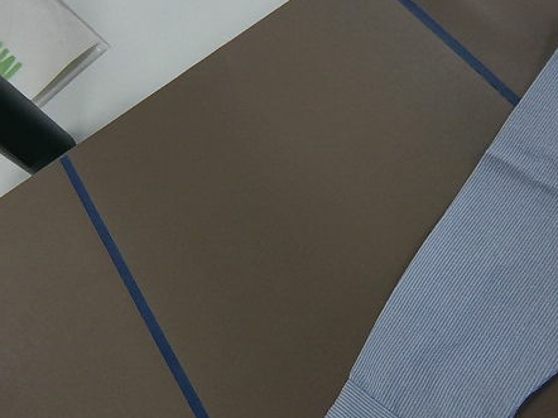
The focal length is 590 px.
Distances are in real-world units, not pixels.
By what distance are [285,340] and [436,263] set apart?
0.148 meters

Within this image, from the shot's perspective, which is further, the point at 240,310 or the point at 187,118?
the point at 187,118

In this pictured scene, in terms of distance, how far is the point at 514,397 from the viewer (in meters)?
0.456

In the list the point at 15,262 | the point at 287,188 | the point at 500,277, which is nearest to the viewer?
the point at 500,277

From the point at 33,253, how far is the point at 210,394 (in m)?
0.244

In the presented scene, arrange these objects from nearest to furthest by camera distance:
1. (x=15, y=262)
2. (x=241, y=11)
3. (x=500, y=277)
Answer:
(x=500, y=277) < (x=15, y=262) < (x=241, y=11)

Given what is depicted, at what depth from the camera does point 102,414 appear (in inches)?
20.96

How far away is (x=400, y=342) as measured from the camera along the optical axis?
49.2 cm

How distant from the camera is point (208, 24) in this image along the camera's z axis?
2.660 ft

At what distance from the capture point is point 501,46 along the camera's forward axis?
1.891 ft

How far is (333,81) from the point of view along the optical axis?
1.993 feet

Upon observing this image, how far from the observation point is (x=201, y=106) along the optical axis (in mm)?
635

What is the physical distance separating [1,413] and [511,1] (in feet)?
2.099

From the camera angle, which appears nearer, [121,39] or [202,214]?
[202,214]

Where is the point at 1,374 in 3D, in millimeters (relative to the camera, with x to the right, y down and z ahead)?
(-262, 157, 570)

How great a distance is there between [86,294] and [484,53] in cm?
46.0

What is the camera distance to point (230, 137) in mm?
612

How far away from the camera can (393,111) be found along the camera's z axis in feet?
1.896

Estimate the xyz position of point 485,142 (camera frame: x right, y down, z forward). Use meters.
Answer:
(0.194, -0.063, 0.543)

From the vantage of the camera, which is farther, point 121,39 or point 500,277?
point 121,39

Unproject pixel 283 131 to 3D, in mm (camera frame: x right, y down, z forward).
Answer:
(5, -79, 599)

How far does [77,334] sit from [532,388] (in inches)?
15.97

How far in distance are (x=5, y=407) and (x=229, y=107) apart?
360 mm
